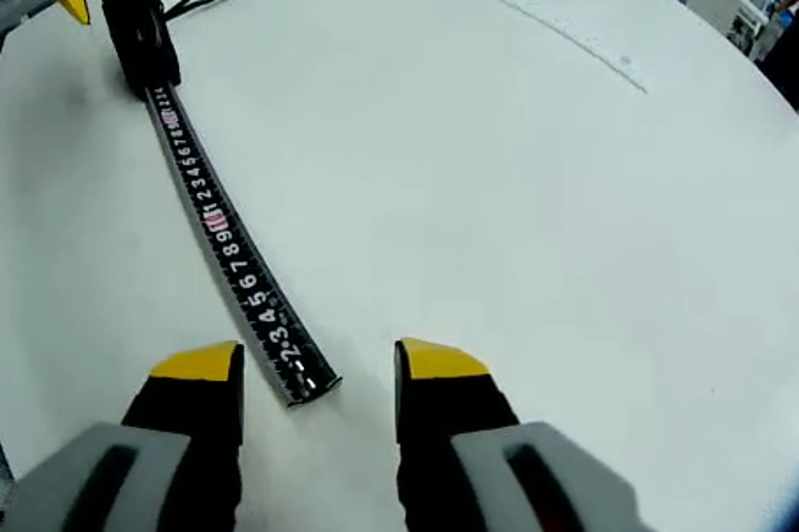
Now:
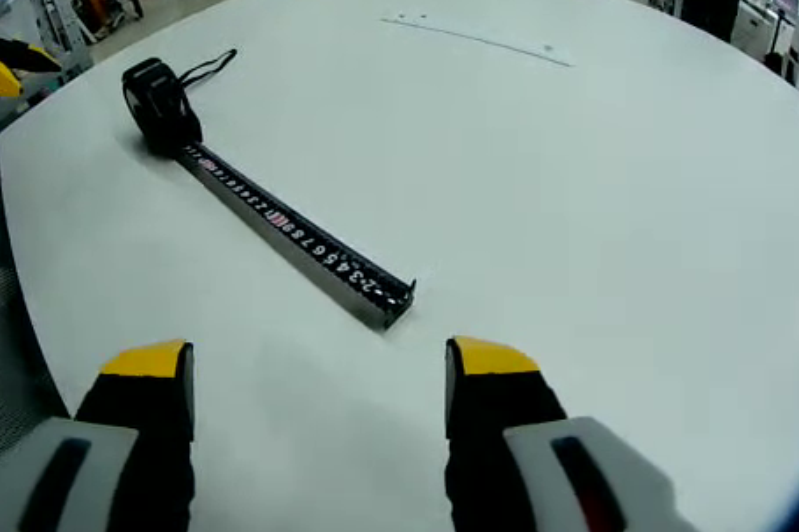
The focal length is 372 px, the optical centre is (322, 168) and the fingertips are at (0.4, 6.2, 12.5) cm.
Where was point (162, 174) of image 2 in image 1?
[127, 121]
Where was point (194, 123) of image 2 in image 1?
[171, 61]
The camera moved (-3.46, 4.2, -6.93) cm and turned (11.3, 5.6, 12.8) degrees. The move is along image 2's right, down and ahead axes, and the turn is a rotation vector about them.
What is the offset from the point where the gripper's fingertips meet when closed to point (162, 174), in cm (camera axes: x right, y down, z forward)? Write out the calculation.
In image 1: (127, 121)
Lens distortion: too large to triangulate
Depth by eye ≈ 32.3 cm
Right of the camera ≈ -14.9 cm
Down from the camera ≈ 0.5 cm
From the fingertips = (right, down, depth) − fingertips = (-14.9, 0.5, 32.3) − (0.4, 6.2, 12.5) = (-15.3, -5.7, 19.8) cm
If I closed now, would that point be between the fingertips? no
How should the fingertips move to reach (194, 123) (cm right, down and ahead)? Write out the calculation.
In image 1: (171, 61)
Lens distortion: too large to triangulate
Depth by eye ≈ 33.5 cm
Right of the camera ≈ -12.1 cm
Down from the camera ≈ -4.3 cm
From the fingertips = (right, down, depth) − fingertips = (-12.1, -4.3, 33.5) − (0.4, 6.2, 12.5) = (-12.5, -10.5, 21.0) cm
If I closed now, would that point be between the fingertips? no
